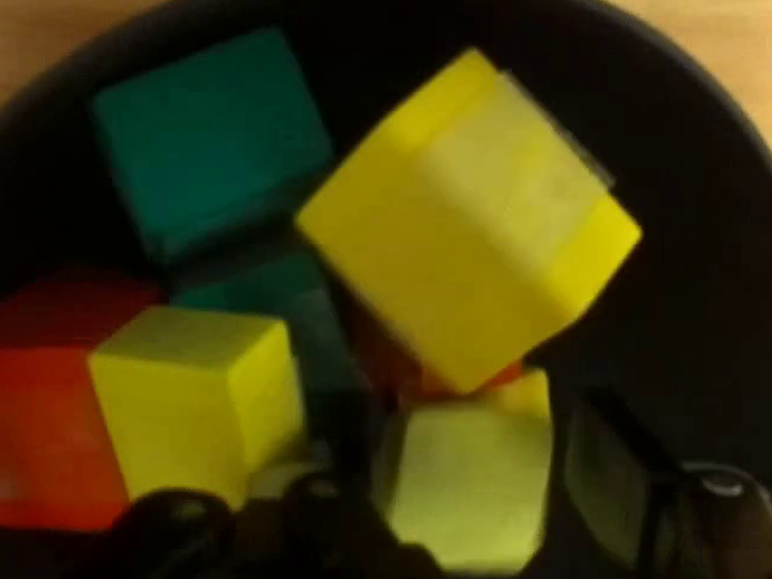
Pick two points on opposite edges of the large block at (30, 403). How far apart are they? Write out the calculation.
Real span ≈ 4.5 cm
Edge pixels: (11, 526), (50, 277)
Apparent span = √((50 − 11)² + (526 − 277)²) = 252 px
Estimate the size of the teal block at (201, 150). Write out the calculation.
Real span ≈ 3.4 cm
Edge pixels: (117, 184), (314, 106)
Apparent span = √((314 − 117)² + (184 − 106)²) = 212 px
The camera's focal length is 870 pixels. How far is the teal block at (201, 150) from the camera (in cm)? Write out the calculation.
Distance from the camera = focal length × real span ÷ apparent span = 870 × 3.4 ÷ 212 = 14.0 cm
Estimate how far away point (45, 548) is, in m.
0.165
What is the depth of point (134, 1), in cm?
17.0
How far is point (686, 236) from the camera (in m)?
0.169
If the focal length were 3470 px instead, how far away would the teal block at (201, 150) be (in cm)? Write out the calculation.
Distance from the camera = focal length × real span ÷ apparent span = 3470 × 3.4 ÷ 212 = 55.7 cm
